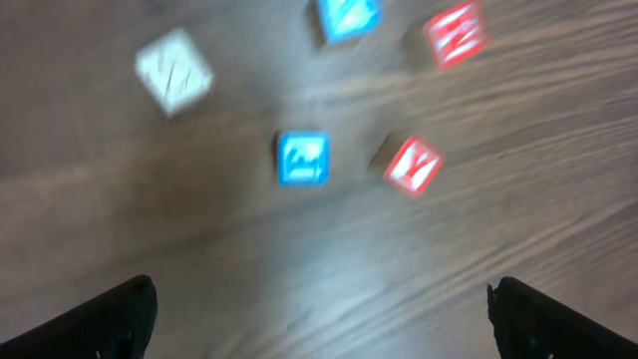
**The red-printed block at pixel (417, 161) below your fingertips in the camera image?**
no

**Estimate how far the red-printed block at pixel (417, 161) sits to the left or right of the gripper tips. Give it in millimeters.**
right: 63 mm

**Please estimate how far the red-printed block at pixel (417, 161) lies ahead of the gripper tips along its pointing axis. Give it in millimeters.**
123 mm

